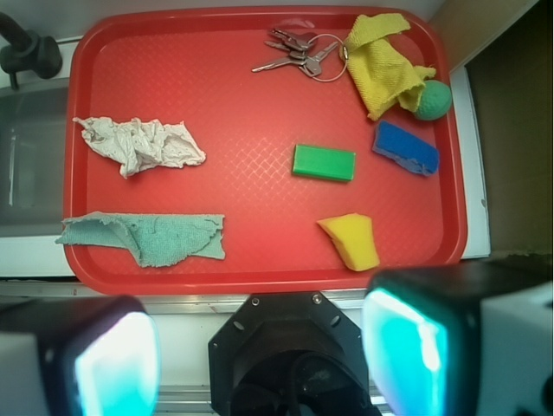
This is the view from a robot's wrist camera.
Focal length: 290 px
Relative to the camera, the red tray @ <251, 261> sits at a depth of 11 inches.
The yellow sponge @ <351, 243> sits 10 inches from the camera.
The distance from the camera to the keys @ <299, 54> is 12 inches.
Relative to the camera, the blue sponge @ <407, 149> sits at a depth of 11 inches.
